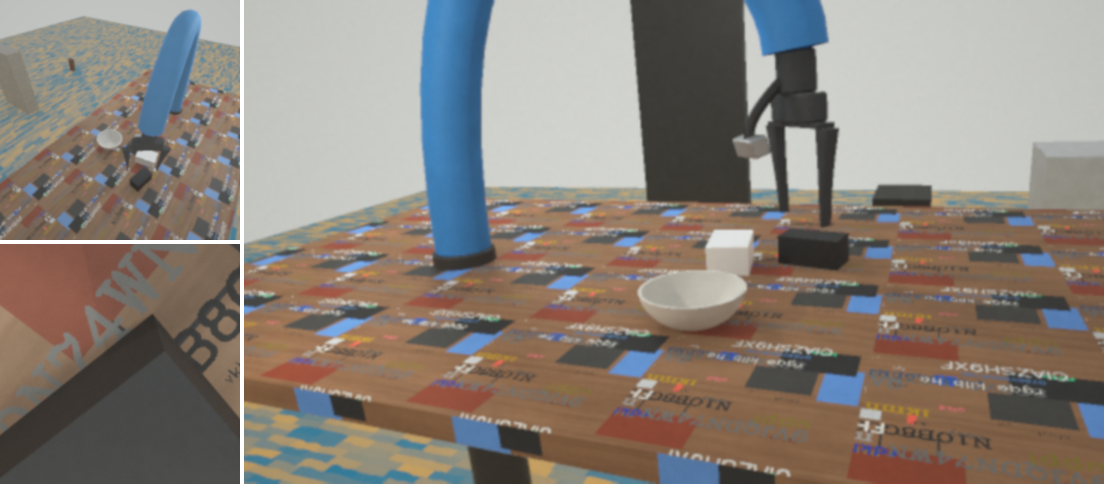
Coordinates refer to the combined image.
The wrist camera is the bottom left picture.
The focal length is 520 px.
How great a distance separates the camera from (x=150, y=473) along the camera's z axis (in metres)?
0.12

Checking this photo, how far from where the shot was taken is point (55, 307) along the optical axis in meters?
0.15

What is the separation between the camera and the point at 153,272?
0.14 meters

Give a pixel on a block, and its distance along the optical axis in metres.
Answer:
(118, 447), 0.119 metres

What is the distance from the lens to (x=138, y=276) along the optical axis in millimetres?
144

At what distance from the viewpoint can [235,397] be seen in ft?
0.51

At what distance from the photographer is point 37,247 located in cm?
14.2
